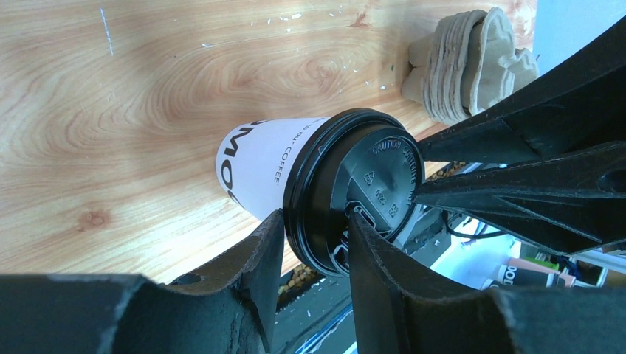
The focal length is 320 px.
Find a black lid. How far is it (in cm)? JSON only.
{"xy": [357, 171], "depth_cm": 14.3}
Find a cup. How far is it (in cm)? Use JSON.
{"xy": [320, 167], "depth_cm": 13.8}
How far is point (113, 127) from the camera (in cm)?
18.0
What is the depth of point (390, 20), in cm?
32.2
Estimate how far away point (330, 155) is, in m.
0.14
